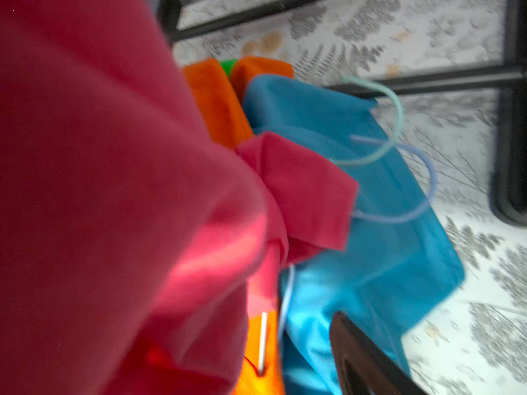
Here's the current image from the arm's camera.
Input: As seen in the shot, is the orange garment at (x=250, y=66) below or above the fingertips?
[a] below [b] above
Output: [b] above
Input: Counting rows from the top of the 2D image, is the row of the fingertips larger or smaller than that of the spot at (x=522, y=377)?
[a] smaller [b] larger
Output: [a] smaller
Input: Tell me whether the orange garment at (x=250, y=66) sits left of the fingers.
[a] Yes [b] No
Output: [b] No
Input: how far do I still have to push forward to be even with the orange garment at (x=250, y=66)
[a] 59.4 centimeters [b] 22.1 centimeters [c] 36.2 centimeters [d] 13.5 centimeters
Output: [b] 22.1 centimeters
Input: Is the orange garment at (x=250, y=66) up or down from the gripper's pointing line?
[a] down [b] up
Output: [b] up
